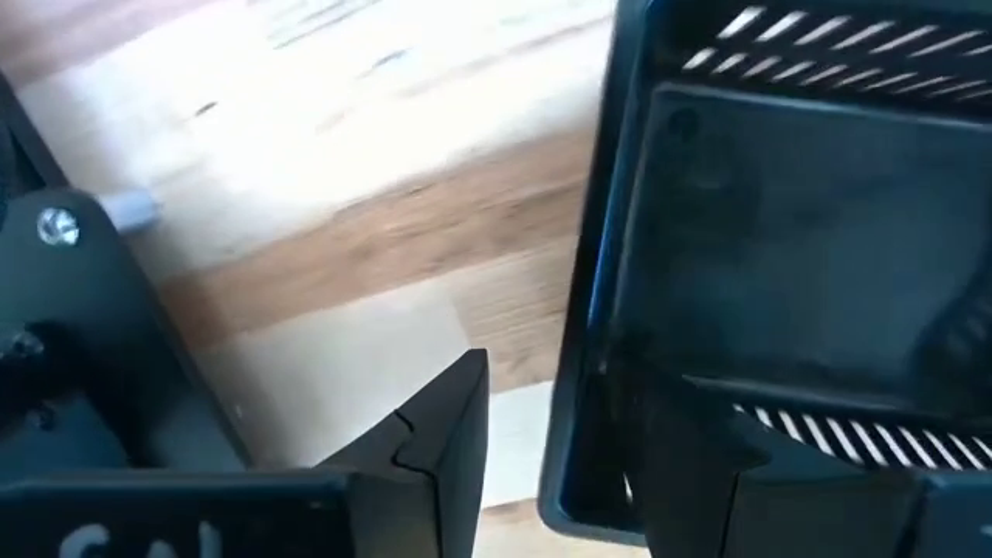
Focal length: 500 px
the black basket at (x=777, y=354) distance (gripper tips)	8.2 centimeters
